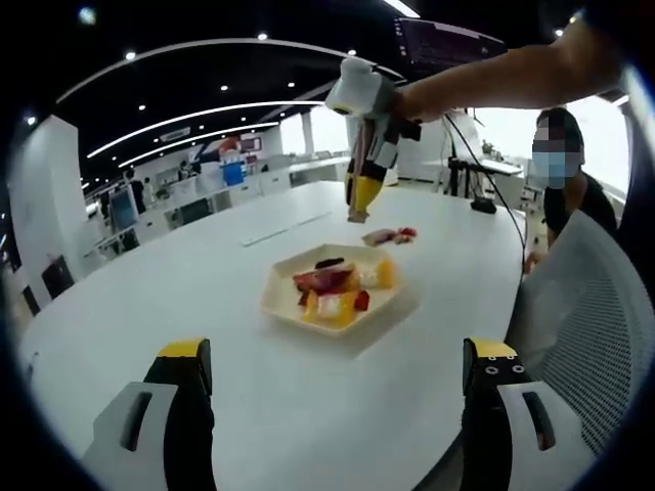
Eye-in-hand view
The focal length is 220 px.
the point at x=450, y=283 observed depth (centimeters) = 30.7
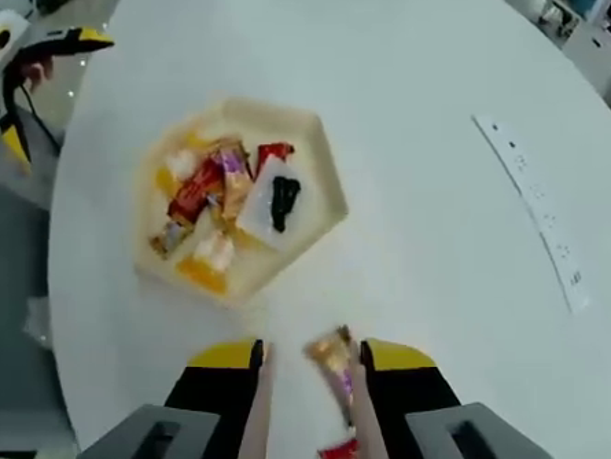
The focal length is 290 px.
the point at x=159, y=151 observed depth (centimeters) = 27.7
